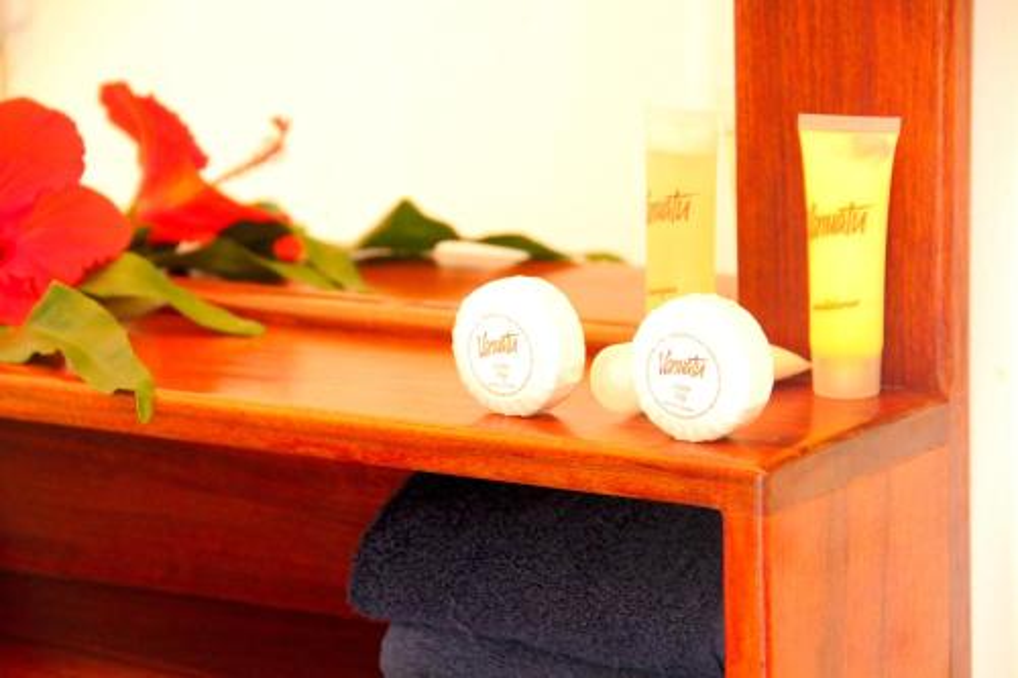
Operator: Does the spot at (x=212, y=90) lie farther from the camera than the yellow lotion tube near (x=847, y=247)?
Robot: Yes.
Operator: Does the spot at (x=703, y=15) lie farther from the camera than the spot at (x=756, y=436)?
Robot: Yes.
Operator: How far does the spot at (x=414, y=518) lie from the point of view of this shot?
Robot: 1070 millimetres.
